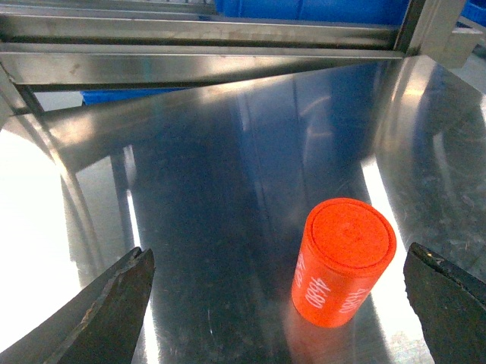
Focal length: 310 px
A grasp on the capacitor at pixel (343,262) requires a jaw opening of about 1.6 in.
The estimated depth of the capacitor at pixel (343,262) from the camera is 6.0 in.
